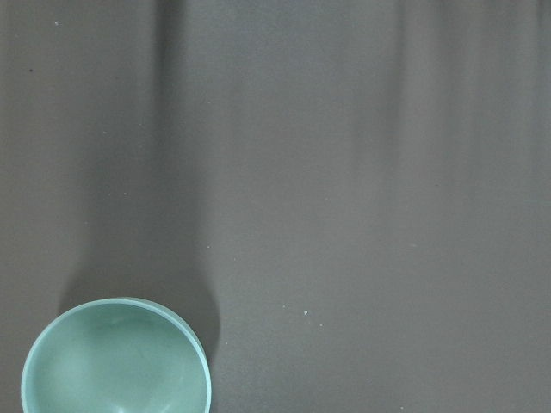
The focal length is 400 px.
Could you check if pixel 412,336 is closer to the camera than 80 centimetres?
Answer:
Yes.
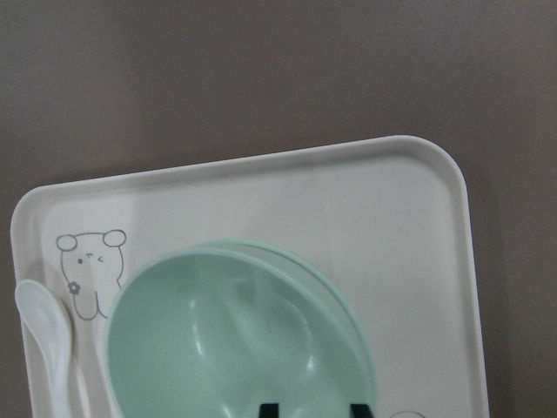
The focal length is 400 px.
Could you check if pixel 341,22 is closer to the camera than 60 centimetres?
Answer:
Yes.
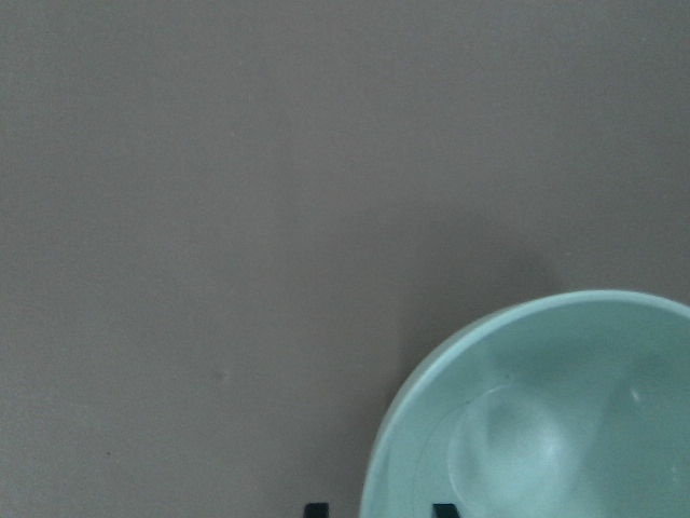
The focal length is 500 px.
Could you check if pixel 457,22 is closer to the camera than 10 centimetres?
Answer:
No.
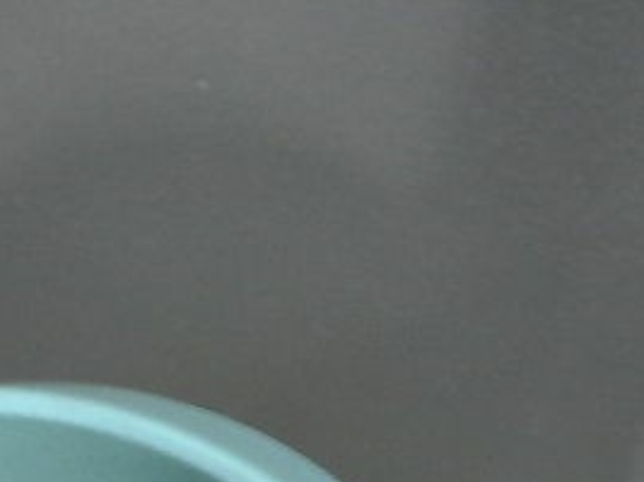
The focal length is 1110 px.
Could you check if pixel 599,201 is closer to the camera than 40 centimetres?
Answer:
Yes.
